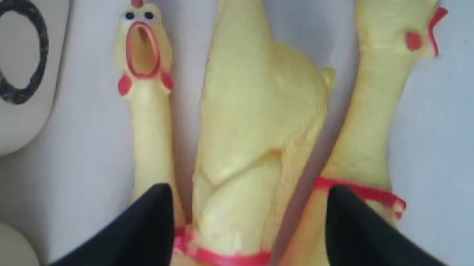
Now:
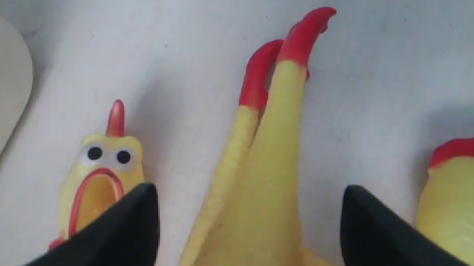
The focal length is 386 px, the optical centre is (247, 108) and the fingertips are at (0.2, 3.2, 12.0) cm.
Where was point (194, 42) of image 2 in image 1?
out of view
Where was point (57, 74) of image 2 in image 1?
out of view
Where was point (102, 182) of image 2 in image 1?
[140, 31]
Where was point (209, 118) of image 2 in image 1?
out of view
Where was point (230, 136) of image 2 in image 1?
out of view
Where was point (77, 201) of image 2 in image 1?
[128, 46]
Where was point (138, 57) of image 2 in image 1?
out of view
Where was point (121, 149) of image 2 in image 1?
[146, 11]
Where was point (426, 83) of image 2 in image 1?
out of view
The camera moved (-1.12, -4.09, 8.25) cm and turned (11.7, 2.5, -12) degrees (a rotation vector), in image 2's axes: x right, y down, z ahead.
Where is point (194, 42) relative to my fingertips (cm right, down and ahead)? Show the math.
Match in image 1: out of view, so can't triangulate
Depth by eye ≈ 22.6 cm
Right of the camera = (x - centre x) · depth / focal length = (194 - 247) · 22.6 / 386 = -3.1 cm
Down from the camera = (y - centre y) · depth / focal length = (42 - 108) · 22.6 / 386 = -3.9 cm
Offset = (right, down, depth) - fingertips = (-3.1, -3.9, 22.6) - (0.2, 3.2, 12.0) = (-3.3, -7.1, 10.6) cm
If I closed now, would that point be between the fingertips? no
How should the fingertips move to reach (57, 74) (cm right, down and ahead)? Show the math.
Match in image 1: out of view, so can't triangulate
Depth by eye ≈ 22.7 cm
Right of the camera ≈ -11.0 cm
Down from the camera ≈ -2.0 cm
Offset = (right, down, depth) - fingertips = (-11.0, -2.0, 22.7) - (0.2, 3.2, 12.0) = (-11.2, -5.2, 10.7) cm
If I closed now, would that point be between the fingertips? no
